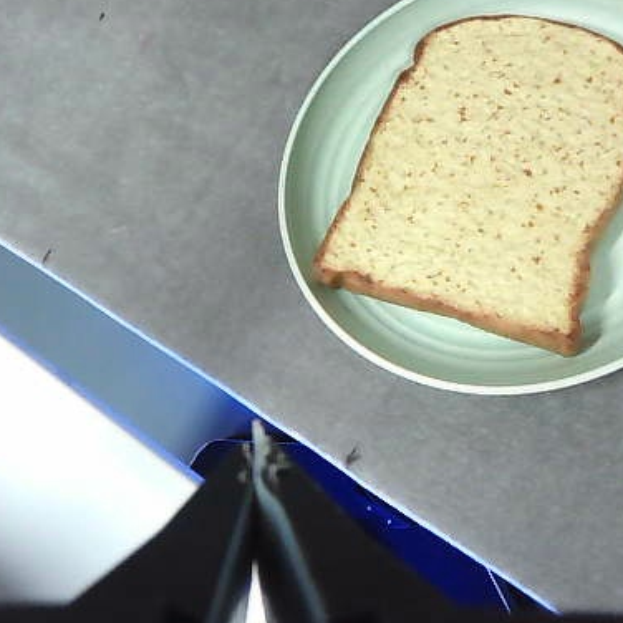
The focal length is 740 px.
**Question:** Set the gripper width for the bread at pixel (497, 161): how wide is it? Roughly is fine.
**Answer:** 109 millimeters

